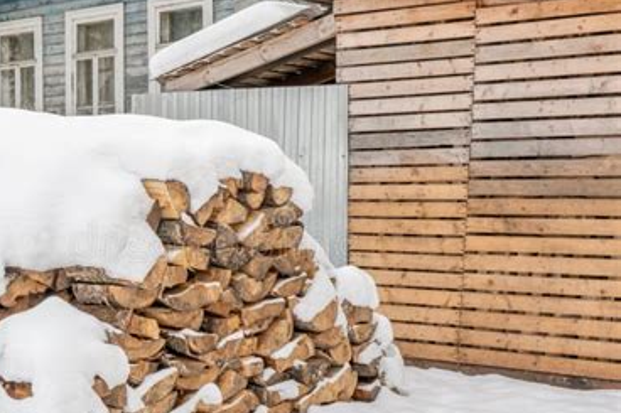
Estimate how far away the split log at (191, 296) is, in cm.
378.7
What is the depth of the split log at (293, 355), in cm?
438.9
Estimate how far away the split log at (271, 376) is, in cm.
426.2
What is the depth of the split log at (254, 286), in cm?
410.9
